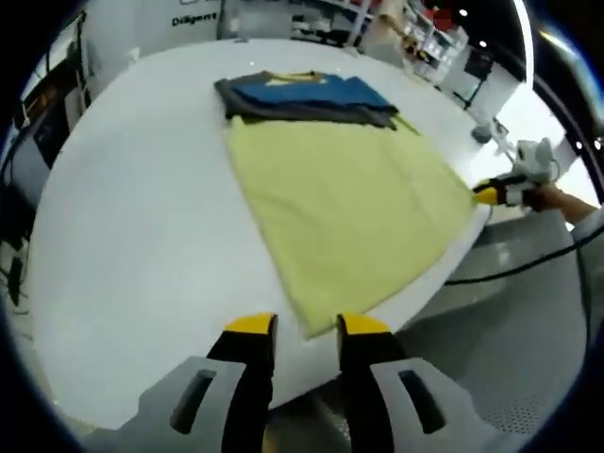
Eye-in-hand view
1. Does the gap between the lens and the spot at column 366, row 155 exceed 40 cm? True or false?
false
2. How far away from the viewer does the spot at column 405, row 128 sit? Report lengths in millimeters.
328
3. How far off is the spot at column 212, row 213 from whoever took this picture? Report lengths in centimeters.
15.1
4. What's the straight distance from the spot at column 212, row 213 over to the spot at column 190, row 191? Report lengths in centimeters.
3.5
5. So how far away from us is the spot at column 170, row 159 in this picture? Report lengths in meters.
0.168
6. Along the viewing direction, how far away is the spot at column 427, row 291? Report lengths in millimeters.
161
